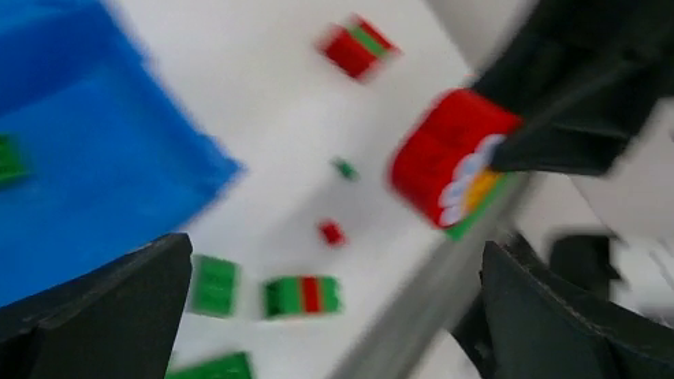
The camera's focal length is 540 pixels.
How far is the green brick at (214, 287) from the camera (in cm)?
41.7
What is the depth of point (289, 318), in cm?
45.2
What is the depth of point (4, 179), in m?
0.350
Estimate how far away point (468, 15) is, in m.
0.794
